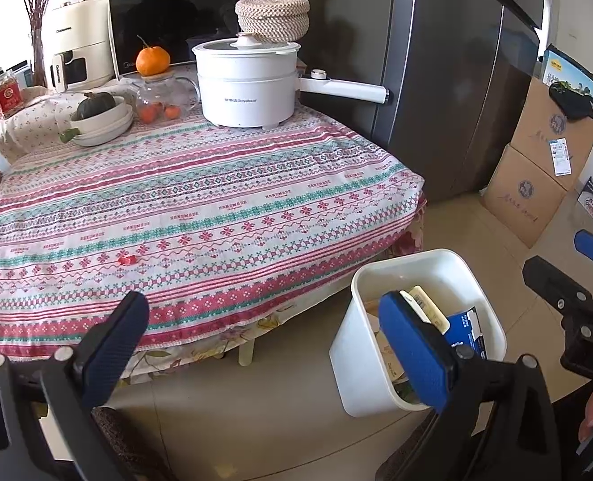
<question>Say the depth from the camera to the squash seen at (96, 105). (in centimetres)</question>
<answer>It's 43.9 centimetres away.</answer>
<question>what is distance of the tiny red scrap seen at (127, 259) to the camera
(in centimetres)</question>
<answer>Depth: 29.3 centimetres.</answer>
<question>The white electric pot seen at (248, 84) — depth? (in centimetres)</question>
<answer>45.2 centimetres from the camera.</answer>
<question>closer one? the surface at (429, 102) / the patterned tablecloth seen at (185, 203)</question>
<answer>the patterned tablecloth seen at (185, 203)</answer>
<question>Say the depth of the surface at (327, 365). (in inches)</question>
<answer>The camera is 21.1 inches from the surface at (327, 365).</answer>
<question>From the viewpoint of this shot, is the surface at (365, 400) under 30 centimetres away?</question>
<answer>No.</answer>
